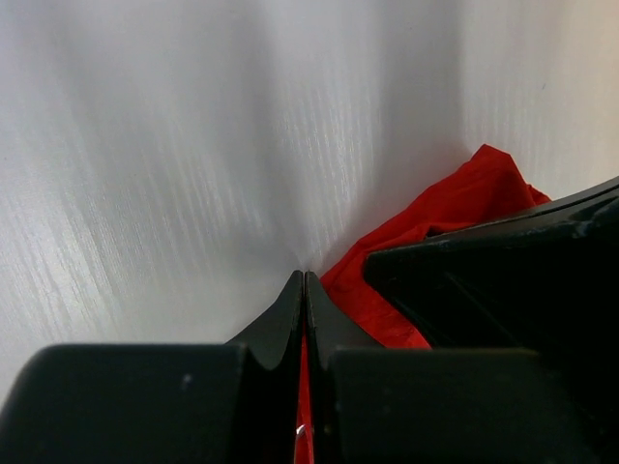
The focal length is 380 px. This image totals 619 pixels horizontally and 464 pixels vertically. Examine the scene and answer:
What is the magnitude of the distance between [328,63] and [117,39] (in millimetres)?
67

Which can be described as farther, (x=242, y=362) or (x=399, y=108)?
(x=399, y=108)

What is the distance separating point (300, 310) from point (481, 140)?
4.30 inches

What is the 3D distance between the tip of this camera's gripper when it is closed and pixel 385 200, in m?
0.046

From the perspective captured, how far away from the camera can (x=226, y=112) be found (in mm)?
128

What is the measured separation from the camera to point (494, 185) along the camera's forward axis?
14.1 centimetres

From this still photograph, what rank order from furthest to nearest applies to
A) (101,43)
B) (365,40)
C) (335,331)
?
(365,40), (101,43), (335,331)

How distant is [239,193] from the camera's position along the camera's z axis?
0.450 ft

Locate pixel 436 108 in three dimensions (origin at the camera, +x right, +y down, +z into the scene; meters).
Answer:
(0.050, -0.049, 0.148)

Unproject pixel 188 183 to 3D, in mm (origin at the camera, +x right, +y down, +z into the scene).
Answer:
(-42, -18, 131)

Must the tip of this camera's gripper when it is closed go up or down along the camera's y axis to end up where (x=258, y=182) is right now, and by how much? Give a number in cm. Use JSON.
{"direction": "up", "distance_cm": 3.7}

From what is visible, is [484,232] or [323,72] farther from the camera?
[323,72]

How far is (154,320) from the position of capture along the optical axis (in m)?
0.142

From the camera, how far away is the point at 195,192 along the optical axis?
0.133 meters

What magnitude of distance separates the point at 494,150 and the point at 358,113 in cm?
5.5

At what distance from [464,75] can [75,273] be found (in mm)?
161

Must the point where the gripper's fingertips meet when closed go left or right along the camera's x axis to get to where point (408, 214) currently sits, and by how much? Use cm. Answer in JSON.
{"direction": "right", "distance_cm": 4.2}

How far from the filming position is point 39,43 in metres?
0.109

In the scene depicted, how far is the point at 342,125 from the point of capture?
14.0 centimetres

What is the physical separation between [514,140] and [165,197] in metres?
0.144

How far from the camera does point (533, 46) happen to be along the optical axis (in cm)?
15.2

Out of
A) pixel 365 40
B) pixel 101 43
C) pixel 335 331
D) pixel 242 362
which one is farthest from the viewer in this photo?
pixel 365 40

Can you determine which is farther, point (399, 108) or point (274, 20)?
point (399, 108)

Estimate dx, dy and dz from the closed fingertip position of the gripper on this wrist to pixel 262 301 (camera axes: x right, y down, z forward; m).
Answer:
(-0.016, 0.009, 0.002)

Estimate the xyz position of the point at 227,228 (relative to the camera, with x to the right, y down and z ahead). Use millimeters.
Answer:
(-30, -2, 140)

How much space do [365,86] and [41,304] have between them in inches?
5.41

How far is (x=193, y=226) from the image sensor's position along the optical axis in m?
0.136
